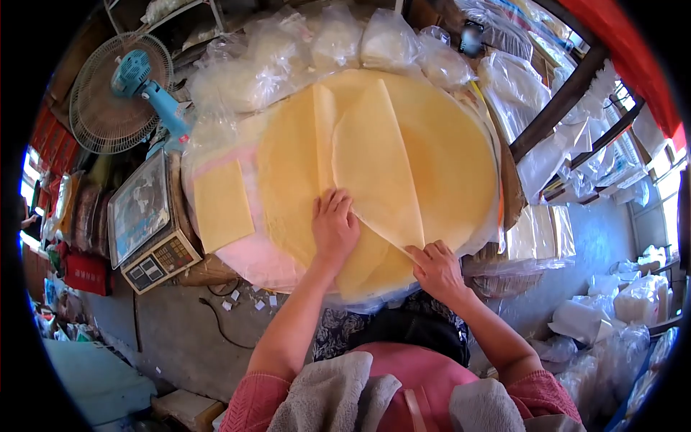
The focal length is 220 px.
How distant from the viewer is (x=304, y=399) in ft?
0.555

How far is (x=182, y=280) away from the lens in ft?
1.507

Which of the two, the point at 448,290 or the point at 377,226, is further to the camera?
the point at 377,226

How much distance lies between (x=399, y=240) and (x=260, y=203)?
297mm

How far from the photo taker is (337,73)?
53.5 centimetres

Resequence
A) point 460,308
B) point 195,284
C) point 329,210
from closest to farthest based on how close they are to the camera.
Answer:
point 460,308, point 329,210, point 195,284

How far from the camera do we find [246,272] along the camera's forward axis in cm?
40.8

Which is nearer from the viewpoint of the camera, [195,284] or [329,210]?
[329,210]

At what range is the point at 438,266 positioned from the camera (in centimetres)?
34.8

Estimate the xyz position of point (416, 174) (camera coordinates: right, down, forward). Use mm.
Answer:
(125, -99, 462)

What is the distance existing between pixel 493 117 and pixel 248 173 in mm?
653

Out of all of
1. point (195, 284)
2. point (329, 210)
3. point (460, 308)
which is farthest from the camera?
point (195, 284)

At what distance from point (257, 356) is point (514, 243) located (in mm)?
714

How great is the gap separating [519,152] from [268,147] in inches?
25.59

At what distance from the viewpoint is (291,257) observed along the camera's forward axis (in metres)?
0.421

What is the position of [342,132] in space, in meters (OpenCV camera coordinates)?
(-0.036, -0.198, 0.475)

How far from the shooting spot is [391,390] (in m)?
0.200

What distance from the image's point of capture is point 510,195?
0.454m

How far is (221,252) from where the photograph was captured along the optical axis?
417 mm

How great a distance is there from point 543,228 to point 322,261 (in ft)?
2.657

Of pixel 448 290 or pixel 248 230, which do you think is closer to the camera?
pixel 448 290

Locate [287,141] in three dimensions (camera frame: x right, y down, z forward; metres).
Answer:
(-0.165, -0.182, 0.478)

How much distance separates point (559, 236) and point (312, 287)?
960 mm
